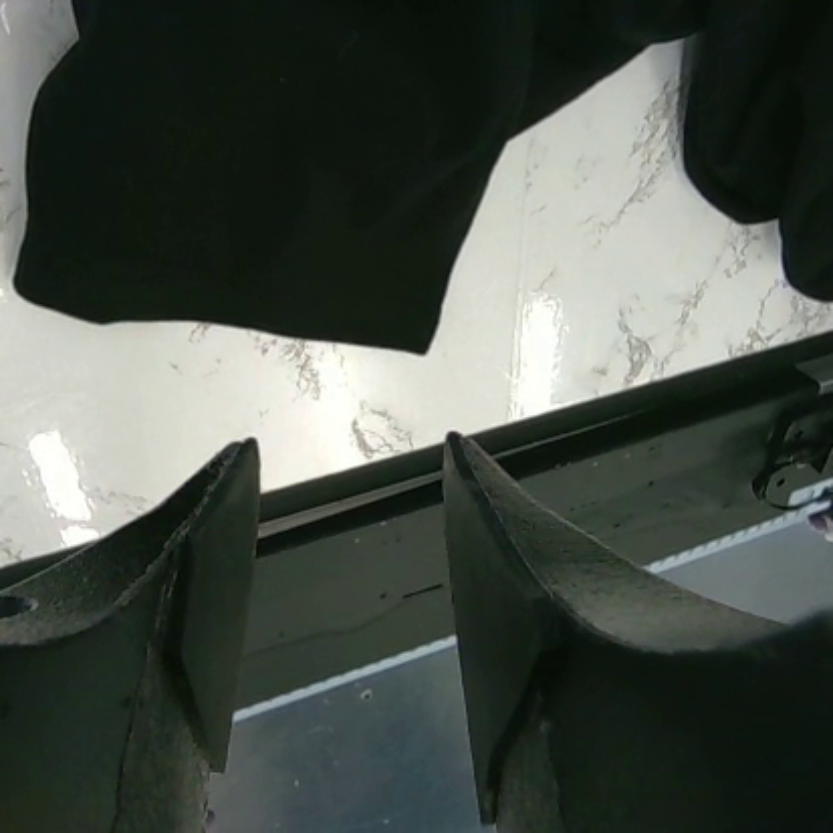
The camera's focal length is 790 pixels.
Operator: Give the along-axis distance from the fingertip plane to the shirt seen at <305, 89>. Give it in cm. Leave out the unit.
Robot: 11.7
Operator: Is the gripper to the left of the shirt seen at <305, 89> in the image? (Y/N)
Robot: N
